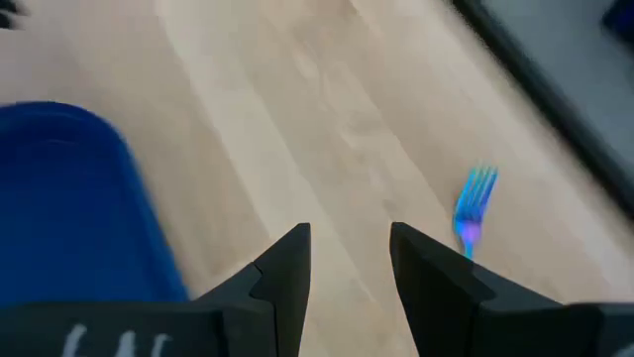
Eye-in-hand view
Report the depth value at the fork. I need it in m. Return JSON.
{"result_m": 0.272}
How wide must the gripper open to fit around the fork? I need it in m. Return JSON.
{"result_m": 0.027}
